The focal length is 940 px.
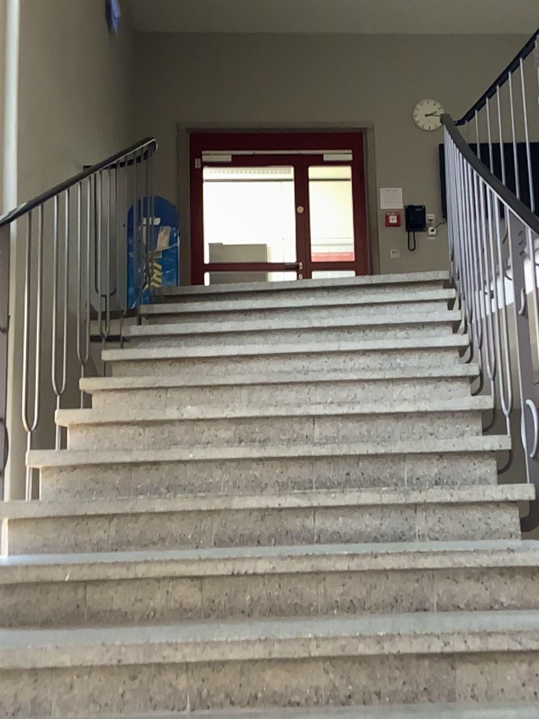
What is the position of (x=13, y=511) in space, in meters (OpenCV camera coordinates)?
(-0.77, 0.46, 2.86)

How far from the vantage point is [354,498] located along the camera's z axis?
286cm

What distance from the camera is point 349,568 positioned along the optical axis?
2503mm

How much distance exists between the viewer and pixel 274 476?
9.91 feet

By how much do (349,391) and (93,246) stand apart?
1.69 meters

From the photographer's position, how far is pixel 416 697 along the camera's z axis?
6.92ft

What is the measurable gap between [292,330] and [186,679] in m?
2.42

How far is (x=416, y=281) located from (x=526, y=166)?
860 mm

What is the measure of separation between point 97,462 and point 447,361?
1591 millimetres

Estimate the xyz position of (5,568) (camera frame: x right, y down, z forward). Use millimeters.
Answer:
(-732, 581, 2633)

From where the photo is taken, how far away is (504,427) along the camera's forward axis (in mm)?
3293

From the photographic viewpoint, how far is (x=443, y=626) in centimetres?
220

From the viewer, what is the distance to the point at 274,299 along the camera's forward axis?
4.82 m

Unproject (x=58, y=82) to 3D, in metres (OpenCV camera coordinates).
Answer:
(-1.08, -1.41, 4.82)

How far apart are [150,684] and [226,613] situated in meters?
0.39

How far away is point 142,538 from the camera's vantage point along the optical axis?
2.80 meters

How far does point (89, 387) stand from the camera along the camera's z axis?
12.6ft
